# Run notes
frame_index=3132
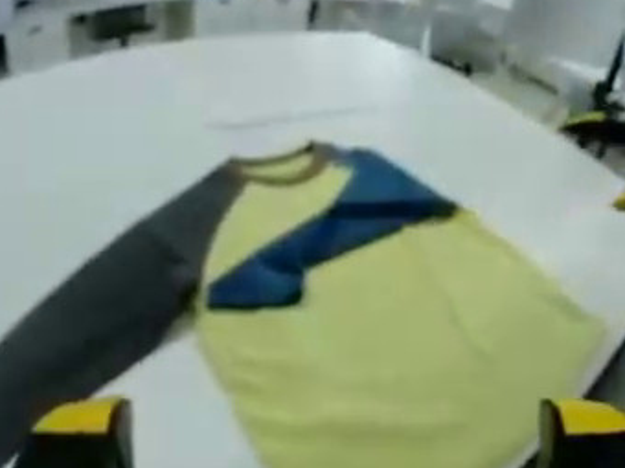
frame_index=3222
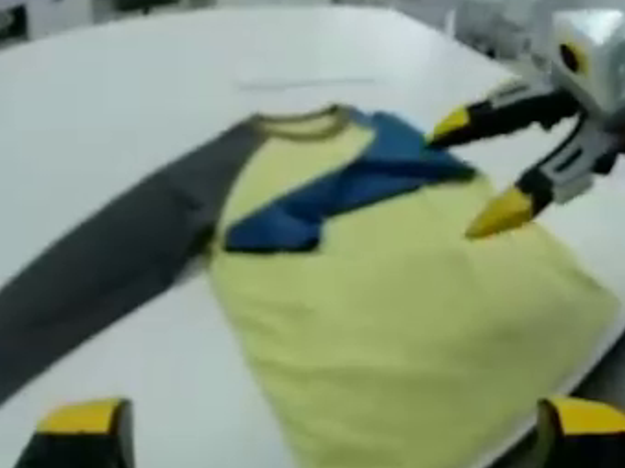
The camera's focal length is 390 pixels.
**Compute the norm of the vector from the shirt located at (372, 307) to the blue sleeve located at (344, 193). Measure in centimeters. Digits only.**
14.0

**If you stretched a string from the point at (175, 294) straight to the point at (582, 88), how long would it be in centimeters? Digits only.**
33.4

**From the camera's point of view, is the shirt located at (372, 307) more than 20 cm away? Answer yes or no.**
yes

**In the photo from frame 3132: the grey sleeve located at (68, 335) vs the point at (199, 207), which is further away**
point at (199, 207)

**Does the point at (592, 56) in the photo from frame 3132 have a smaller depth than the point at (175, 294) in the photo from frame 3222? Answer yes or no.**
no

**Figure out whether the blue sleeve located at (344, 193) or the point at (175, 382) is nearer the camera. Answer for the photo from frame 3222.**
point at (175, 382)

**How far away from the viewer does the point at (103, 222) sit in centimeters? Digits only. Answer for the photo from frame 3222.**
33.3

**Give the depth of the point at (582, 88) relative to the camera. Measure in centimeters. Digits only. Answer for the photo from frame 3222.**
20.3

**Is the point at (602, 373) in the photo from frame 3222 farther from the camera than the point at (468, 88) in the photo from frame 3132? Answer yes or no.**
no

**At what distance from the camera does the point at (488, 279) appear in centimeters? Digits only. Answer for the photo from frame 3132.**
38.4

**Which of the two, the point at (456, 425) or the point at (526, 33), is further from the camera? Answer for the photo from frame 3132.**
point at (526, 33)

